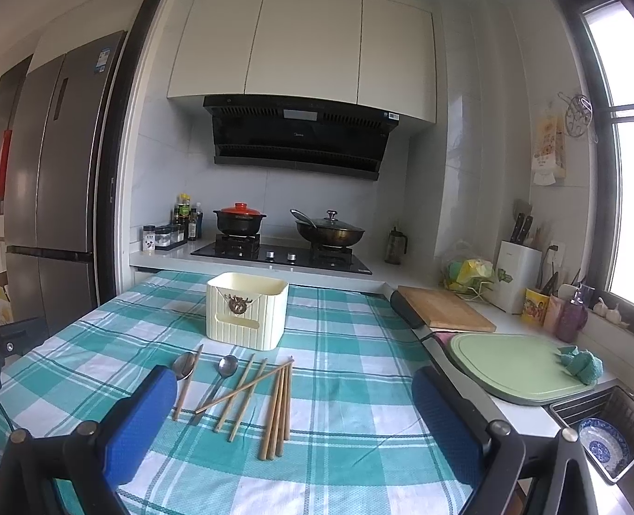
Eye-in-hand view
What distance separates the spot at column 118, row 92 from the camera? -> about 0.789 metres
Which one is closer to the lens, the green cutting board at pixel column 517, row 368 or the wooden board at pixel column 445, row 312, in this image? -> the green cutting board
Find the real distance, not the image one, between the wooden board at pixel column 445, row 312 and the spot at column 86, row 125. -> about 1.504 metres
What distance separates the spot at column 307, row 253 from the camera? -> about 1.391 metres
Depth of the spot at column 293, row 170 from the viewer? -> about 1.537 metres
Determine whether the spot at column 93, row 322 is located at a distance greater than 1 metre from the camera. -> no
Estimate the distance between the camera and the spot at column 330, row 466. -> about 0.288 metres
